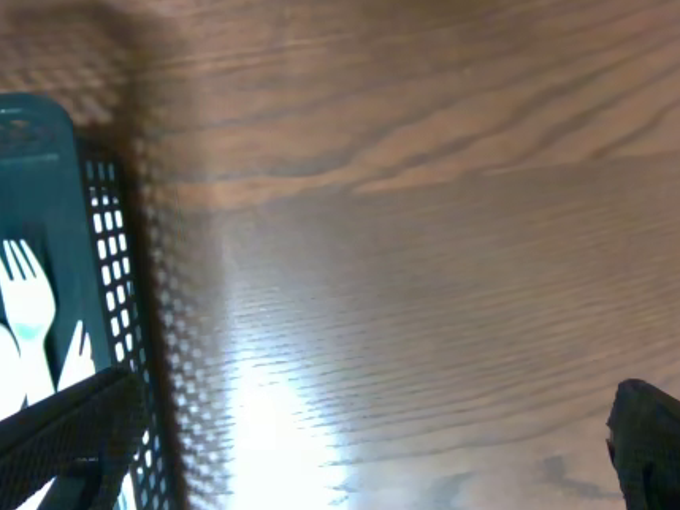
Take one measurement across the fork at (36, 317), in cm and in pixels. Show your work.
Real size ≈ 2.4 cm
Edge pixels: (10, 324), (54, 313)
Size in pixels = sqrt((54 - 10)^2 + (324 - 313)^2) = 45 px
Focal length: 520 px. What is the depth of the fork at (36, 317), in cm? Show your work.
Depth = focal length * real size / size in pixels = 520 * 2.4 / 45 = 27.7 cm
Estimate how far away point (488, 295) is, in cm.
30.8
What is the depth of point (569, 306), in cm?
31.2
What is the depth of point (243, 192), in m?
0.292
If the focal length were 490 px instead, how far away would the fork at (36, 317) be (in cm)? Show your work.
Depth = focal length * real size / size in pixels = 490 * 2.4 / 45 = 26.1 cm
